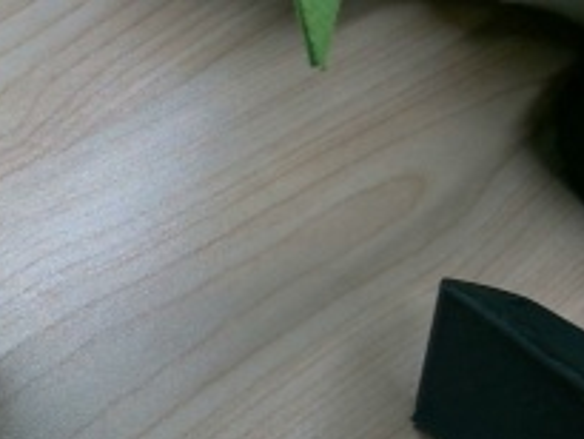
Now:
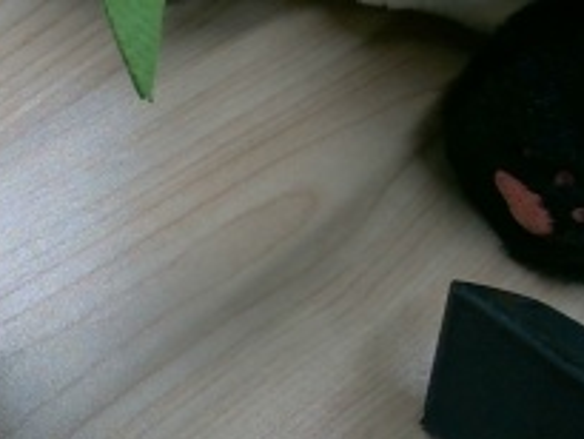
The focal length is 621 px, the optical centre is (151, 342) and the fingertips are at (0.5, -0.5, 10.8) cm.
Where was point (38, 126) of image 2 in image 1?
[153, 103]
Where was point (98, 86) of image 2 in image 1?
[207, 68]
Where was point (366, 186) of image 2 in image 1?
[472, 173]
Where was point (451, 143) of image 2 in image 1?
[564, 133]
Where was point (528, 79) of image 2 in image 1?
out of view
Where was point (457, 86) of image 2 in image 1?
[572, 77]
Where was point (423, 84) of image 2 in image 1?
[524, 77]
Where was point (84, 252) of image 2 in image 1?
[198, 224]
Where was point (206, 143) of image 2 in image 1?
[315, 126]
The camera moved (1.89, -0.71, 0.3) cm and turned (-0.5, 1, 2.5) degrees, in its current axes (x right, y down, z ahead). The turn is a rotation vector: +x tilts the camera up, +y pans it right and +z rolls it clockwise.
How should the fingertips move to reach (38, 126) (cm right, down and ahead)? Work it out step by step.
In image 1: (153, 103)
Lens distortion: small
With the camera's turn undone = (153, 103) rotated by (0.5, -1, -2.5) degrees = (132, 97)
Disparity in x = 132 - 38 = 94 px
Pixels from centre = 132 - 151 = -19 px
Depth = (focal length × move right - pixels from centre × move ahead) / disparity = (621 × 1.89 - (-19) × 0.3) / 94 = (1173.69 - (-5.7)) / 94 = 1179.39 / 94 = 12.5 cm
Right of the camera = (x - centre x) × depth / focal length = (38 - 151) × 12.5 / 621 = -2.3 cm
Down from the camera = (y - centre y) × depth / focal length = (126 - 342) × 12.5 / 621 = -4.3 cm
From the fingertips = (right, down, depth) - fingertips = (-2.3, -4.3, 12.5) - (0.5, -0.5, 10.8) = (-2.8, -3.8, 1.7) cm
Between the fingers? no
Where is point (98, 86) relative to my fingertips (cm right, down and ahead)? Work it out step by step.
In image 1: (207, 68)
Lens distortion: small
With the camera's turn undone = (207, 68) rotated by (0.5, -1, -2.5) degrees = (184, 60)
Disparity in x = 184 - 98 = 86 px
Pixels from centre = 184 - 151 = 33 px
Depth = (focal length × move right - pixels from centre × move ahead) / disparity = (621 × 1.89 - 33 × 0.3) / 86 = (1173.69 - 9.9) / 86 = 1163.79 / 86 = 13.5 cm
Right of the camera = (x - centre x) × depth / focal length = (98 - 151) × 13.5 / 621 = -1.2 cm
Down from the camera = (y - centre y) × depth / focal length = (86 - 342) × 13.5 / 621 = -5.6 cm
From the fingertips = (right, down, depth) - fingertips = (-1.2, -5.6, 13.5) - (0.5, -0.5, 10.8) = (-1.7, -5.1, 2.7) cm
Between the fingers? no
